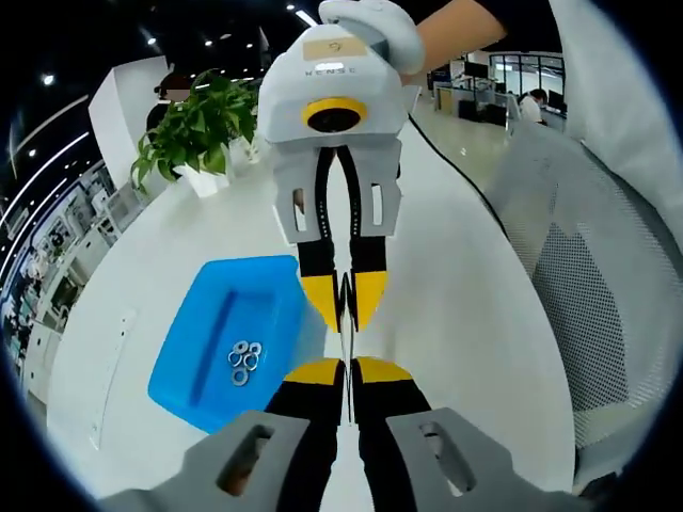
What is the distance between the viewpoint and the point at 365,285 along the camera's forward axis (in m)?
0.141

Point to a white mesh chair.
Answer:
(599, 289)

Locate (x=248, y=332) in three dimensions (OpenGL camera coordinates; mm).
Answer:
(-101, -78, -209)

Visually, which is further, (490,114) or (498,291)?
(490,114)

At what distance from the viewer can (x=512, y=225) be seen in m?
0.256

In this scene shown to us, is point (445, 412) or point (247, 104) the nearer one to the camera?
point (445, 412)

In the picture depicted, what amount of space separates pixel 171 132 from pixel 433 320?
616 millimetres

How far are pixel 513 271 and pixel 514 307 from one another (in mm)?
51

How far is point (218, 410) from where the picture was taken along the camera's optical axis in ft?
0.475

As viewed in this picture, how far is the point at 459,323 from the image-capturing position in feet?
0.593

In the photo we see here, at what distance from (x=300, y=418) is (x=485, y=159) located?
133.32 inches

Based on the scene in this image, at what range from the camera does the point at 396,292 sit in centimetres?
22.0

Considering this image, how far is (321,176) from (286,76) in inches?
3.04

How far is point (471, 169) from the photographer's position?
228.8 cm

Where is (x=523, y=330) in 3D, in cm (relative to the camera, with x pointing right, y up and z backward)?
(16.8, -7.0, -15.6)

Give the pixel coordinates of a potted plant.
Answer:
(197, 132)

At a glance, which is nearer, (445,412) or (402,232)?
(445,412)

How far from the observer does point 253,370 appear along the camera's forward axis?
175 millimetres

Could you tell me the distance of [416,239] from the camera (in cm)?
27.1

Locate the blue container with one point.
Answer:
[213, 320]
